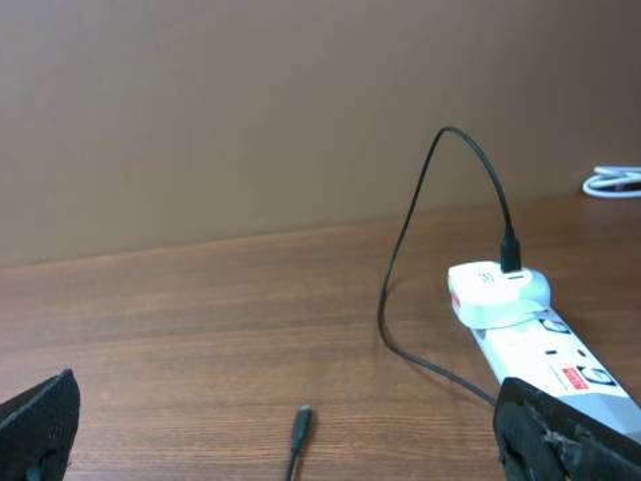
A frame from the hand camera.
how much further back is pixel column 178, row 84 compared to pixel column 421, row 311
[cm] approx. 13.5 centimetres
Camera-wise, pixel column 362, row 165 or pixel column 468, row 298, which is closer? pixel column 468, row 298
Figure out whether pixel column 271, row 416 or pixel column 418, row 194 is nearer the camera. pixel column 271, row 416
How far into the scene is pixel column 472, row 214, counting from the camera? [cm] approx. 59.4 centimetres
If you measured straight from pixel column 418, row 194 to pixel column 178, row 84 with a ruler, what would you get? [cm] approx. 35.7 centimetres
